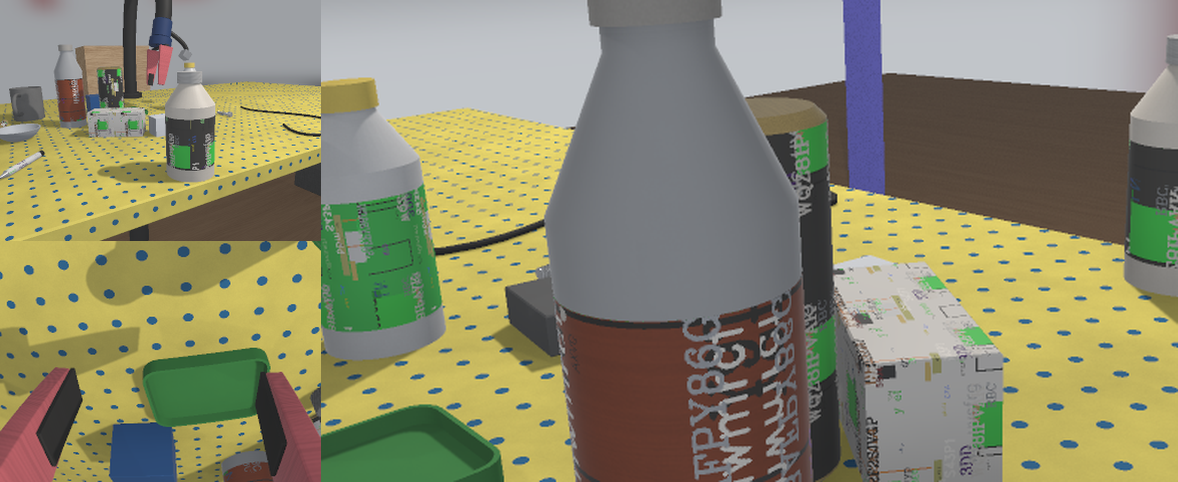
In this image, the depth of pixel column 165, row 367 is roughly two hundred six millimetres.
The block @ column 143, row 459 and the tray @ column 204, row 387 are eighty-two millimetres apart.
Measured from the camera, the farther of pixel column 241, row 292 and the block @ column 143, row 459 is the block @ column 143, row 459.
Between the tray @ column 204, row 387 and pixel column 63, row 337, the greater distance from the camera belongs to the tray @ column 204, row 387.
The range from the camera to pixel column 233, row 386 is two hundred thirty-two millimetres.
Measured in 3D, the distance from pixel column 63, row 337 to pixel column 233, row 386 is one hundred thirty-two millimetres.
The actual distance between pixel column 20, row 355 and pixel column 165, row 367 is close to one hundred ten millimetres.
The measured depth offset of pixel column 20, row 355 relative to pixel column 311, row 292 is forty-two millimetres.
